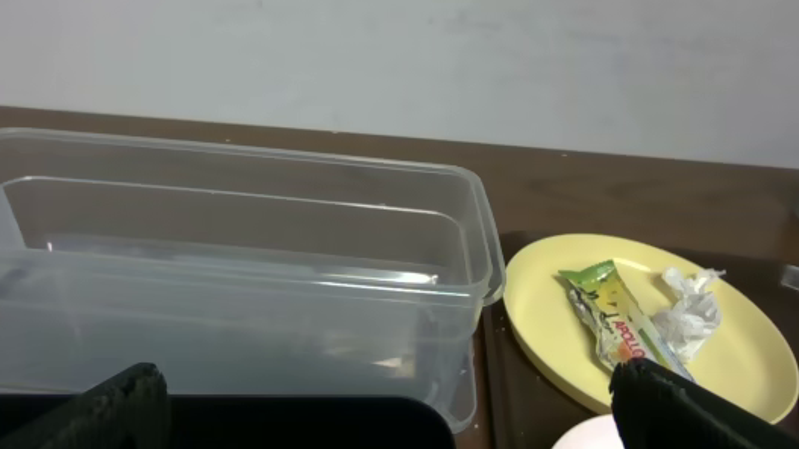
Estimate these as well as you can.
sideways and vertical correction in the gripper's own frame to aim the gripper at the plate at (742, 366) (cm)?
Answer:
Move the gripper 23.1 cm right and 15.7 cm down.
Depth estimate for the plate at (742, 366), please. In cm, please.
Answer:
Somewhere near 31.7 cm.
